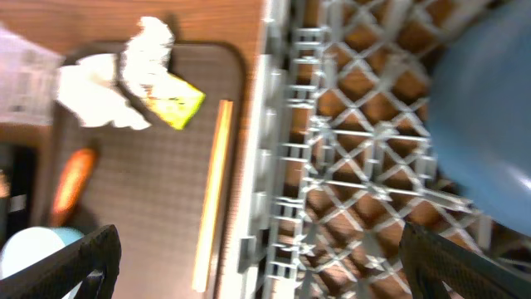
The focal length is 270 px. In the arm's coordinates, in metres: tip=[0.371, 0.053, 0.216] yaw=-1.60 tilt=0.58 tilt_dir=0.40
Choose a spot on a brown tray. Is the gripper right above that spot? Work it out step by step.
Brown tray: at (143, 196)
Spot straight below the gripper: (315, 195)
Error right in the picture ≈ -0.232 m
Error up in the picture ≈ -0.008 m
Picture right, in the arm's axes = (cos(yaw), sin(yaw)) = (cos(-1.60), sin(-1.60)) = (-0.029, -1.000)
Picture up, in the arm's axes = (-sin(yaw), cos(yaw)) = (1.000, -0.029)
Move = error right × picture right + error up × picture up = -0.232 × (-0.029, -1.000) + (-0.008) × (1.000, -0.029) = (-0.001, 0.232) m
Target = tip + move = (0.371, 0.053) + (-0.001, 0.232) = (0.370, 0.285) m
Distance to move = √((-0.001)² + 0.232²) = 0.232 m
Lined up (within 0.02 m)? 0.232 ≥ 0.02, so no
